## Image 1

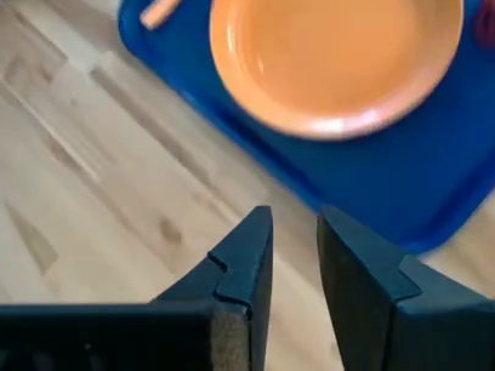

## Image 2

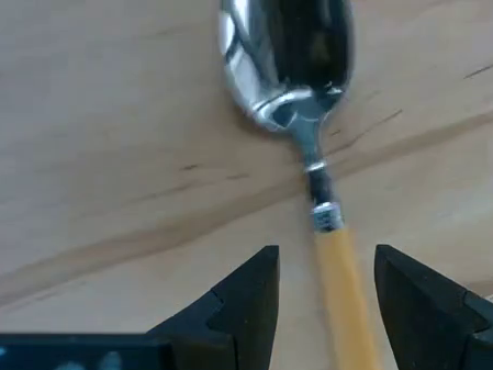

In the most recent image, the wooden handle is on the right.
